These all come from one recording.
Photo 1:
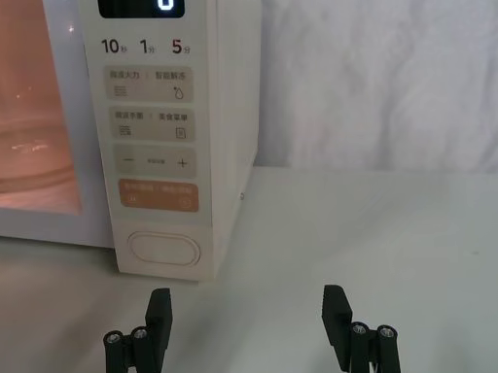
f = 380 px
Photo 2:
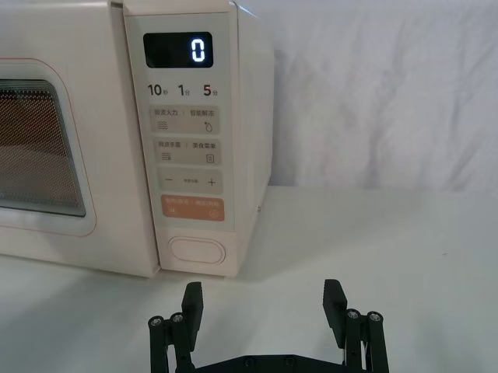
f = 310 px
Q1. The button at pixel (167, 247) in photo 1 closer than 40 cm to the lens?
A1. Yes

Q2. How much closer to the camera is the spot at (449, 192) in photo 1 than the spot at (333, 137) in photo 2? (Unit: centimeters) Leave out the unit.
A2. 9.3

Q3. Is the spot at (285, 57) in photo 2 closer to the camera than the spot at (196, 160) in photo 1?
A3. No

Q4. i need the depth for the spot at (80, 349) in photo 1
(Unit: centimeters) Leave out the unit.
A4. 25.7

